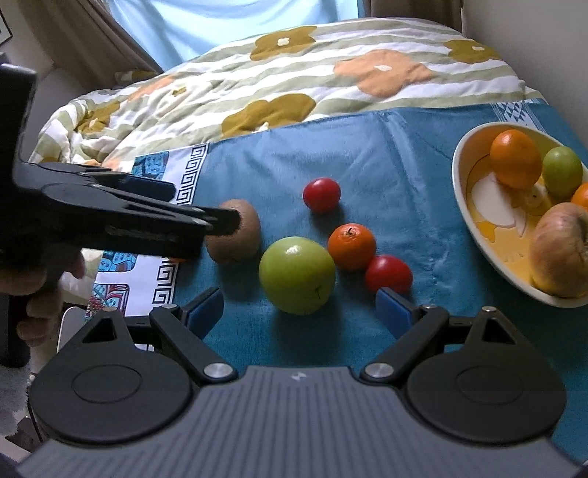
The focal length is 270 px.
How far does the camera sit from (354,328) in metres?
0.189

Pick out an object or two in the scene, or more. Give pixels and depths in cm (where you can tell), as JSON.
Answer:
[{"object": "blue curtain", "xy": [235, 21], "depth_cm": 114.8}, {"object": "green apple", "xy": [297, 274], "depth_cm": 17.5}, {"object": "mottled apple", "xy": [560, 250]}, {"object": "cream bowl", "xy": [464, 206], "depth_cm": 18.1}]

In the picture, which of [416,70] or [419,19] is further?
[419,19]

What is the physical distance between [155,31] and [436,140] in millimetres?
1621

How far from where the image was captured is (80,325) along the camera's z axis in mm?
220

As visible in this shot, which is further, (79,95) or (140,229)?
(79,95)

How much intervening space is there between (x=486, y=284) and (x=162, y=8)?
1720 millimetres

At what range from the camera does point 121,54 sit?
43.63 inches

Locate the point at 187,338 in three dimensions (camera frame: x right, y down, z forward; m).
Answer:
(-0.032, 0.033, 0.071)

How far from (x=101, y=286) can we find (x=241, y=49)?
1085mm

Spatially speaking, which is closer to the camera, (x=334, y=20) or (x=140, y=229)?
(x=140, y=229)

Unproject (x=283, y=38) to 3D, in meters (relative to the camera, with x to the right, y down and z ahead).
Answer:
(-0.054, -0.757, 0.924)

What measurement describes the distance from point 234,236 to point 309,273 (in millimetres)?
75

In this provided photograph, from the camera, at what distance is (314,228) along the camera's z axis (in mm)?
243

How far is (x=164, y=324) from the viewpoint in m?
0.077

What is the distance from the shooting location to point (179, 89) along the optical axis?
879mm

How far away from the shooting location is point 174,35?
3.795 feet

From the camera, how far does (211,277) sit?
23.9 cm
